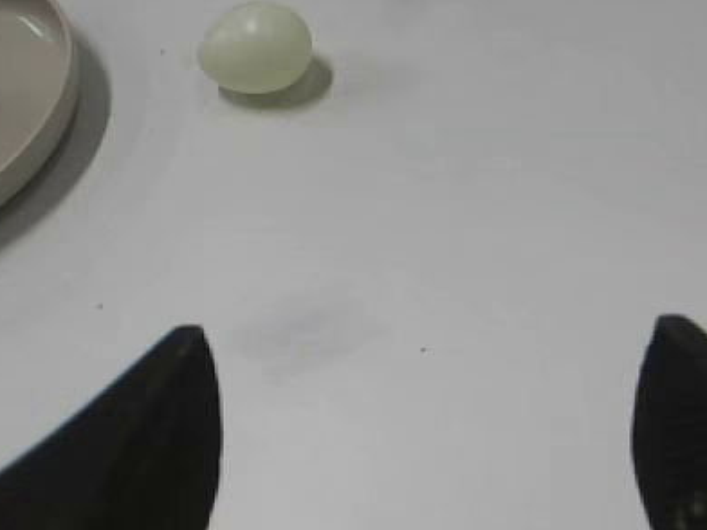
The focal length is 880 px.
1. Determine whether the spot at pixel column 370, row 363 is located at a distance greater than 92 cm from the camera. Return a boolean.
False
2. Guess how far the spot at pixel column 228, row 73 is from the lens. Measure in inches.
About 17.2 in from the camera.
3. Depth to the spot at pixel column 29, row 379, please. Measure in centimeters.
Maybe 40.1 cm.
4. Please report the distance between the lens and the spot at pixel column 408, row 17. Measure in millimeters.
Depth: 477 mm.
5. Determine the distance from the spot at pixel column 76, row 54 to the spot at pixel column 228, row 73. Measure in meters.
Estimated: 0.088 m.
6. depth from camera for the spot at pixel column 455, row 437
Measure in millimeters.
About 344 mm from the camera.
